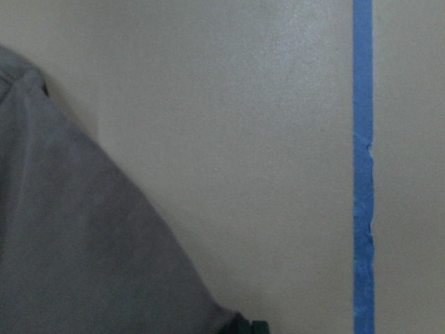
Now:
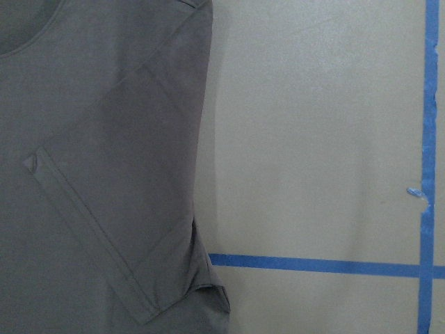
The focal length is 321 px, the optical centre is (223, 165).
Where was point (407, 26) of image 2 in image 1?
[327, 114]
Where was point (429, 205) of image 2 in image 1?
out of view
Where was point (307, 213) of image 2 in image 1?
out of view
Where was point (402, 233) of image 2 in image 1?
out of view
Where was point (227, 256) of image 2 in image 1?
out of view
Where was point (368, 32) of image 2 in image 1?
[269, 121]
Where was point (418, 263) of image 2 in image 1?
out of view
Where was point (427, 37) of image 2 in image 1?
[356, 132]
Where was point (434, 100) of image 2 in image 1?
[370, 230]
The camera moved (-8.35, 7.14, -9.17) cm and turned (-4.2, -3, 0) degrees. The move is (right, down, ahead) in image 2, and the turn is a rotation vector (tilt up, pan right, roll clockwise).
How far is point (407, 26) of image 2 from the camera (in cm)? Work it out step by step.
In image 1: (327, 114)
Lens distortion: small
With the camera's turn undone = (327, 114) rotated by (4.2, 3, 0) degrees = (348, 88)
Parallax in y = 88 − 26 = 62 px
Pixels from centre = 88 − 165 = -77 px
Depth = (focal length × move down − pixels from centre × move ahead) ÷ parallax = (321 × 7.14 − (-77) × (-9.17)) ÷ 62 = (2291.94 − 706.09) ÷ 62 = 1585.85 ÷ 62 = 25.6 cm
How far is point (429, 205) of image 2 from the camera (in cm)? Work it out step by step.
In image 1: out of view, so can't triangulate
Estimated depth ≈ 24.9 cm
